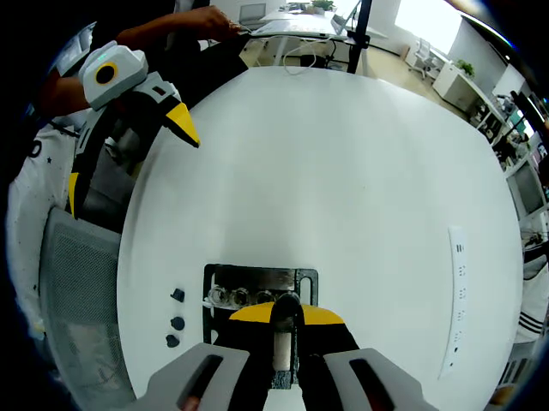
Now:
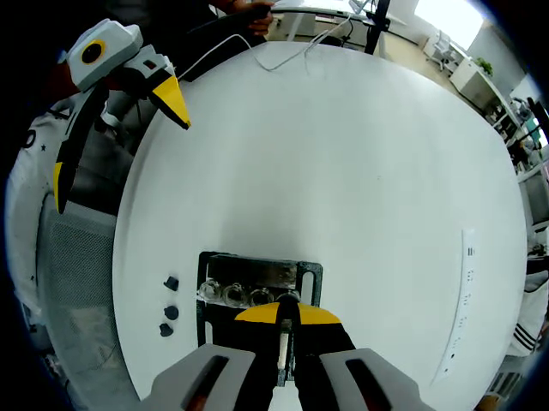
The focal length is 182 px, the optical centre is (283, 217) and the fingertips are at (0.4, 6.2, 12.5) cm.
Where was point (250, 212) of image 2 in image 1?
[247, 226]
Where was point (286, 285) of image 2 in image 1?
[286, 287]
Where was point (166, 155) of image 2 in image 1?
[169, 175]
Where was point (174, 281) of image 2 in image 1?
[180, 293]
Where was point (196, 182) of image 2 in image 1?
[198, 199]
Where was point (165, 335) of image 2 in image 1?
[172, 346]
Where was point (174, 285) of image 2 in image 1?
[180, 297]
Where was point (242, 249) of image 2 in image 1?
[242, 261]
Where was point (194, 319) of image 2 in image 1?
[200, 329]
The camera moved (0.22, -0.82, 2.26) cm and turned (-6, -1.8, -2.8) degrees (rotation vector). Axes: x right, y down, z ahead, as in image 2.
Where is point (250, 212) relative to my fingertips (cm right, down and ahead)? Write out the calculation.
Same point in image 1: (247, 226)
Lens distortion: small
Corrected for the turn = (247, 226) rotated by (6, 1.8, 2.8) degrees = (253, 205)
Parallax in y = 205 - 212 = -7 px, too small to triangulate
Depth by eye ≈ 20.4 cm
Right of the camera = (x - centre x) × depth / focal length = (250 - 283) × 20.4 / 182 = -3.7 cm
Down from the camera = (y - centre y) × depth / focal length = (212 - 217) × 20.4 / 182 = -0.6 cm
From the fingertips = (right, down, depth) - fingertips = (-3.7, -0.6, 20.4) - (0.4, 6.2, 12.5) = (-4.1, -6.8, 7.9) cm
Between the fingers? no
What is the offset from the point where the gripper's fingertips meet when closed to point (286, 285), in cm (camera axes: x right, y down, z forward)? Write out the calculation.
Same point in image 1: (286, 287)
Lens distortion: small
Corrected for the turn = (286, 287) rotated by (6, 1.8, 2.8) degrees = (289, 266)
Parallax in y = 266 - 285 = -19 px
Pixels from centre = 266 - 217 = 49 px
Depth = (focal length × move down - pixels from centre × move ahead) / parallax = (182 × (-0.82) - 49 × 2.26) / (-19) = (-149.24 - 110.74) / (-19) = -259.98 / (-19) = 13.7 cm
Right of the camera ≈ 0.3 cm
Down from the camera ≈ 5.4 cm
From the fingertips = (right, down, depth) - fingertips = (0.3, 5.4, 13.7) - (0.4, 6.2, 12.5) = (-0.1, -0.8, 1.2) cm
Between the fingers? maybe
